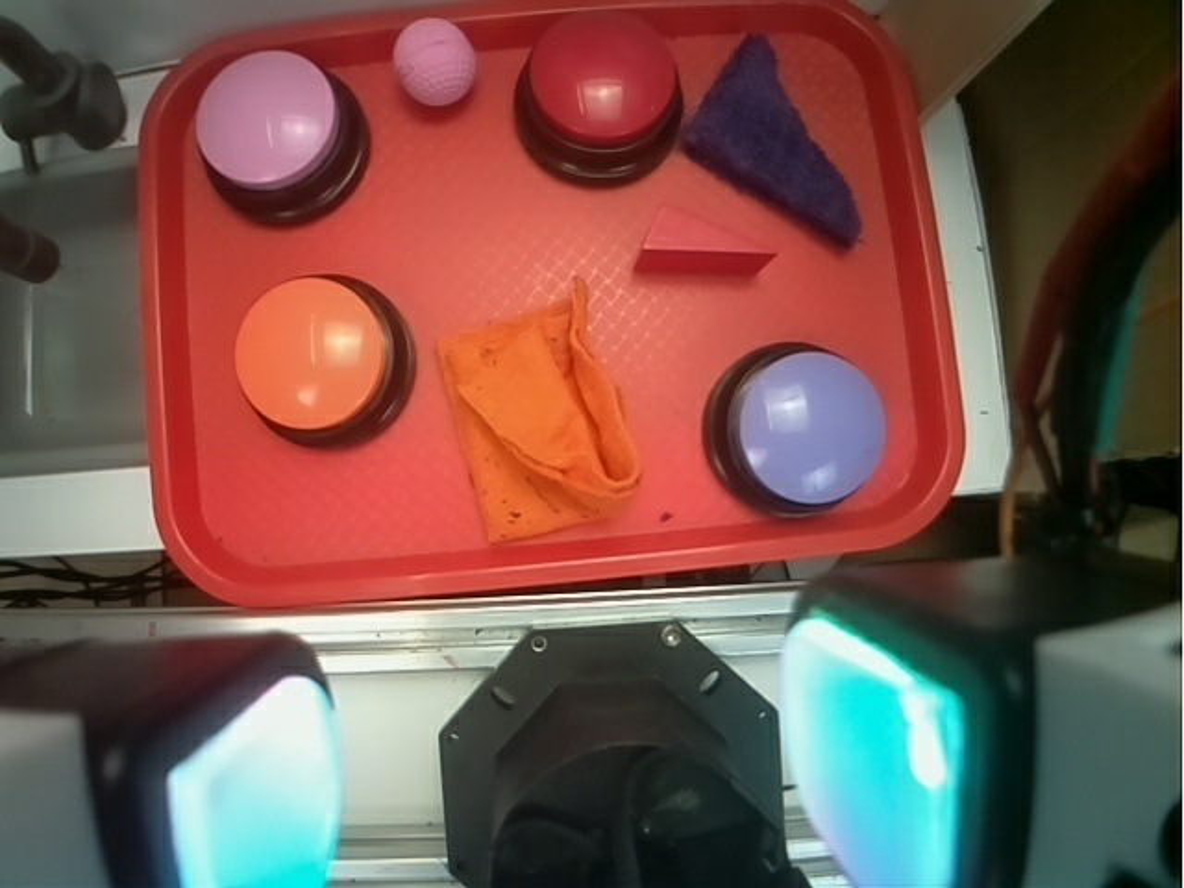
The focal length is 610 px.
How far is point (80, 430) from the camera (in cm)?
30.6
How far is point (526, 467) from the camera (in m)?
0.284
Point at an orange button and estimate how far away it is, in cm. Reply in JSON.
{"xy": [319, 356], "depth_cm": 27.6}
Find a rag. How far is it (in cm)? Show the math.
Position in the image: (537, 422)
Opposite edges: (509, 321), (571, 527)
Span in the image = √((571 − 509)² + (527 − 321)²) = 215 px
Physical span ≈ 10.3 cm
Depth = focal length × physical span / span in the image = 610 × 10.3 / 215 = 29.2 cm
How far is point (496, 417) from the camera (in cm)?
27.7
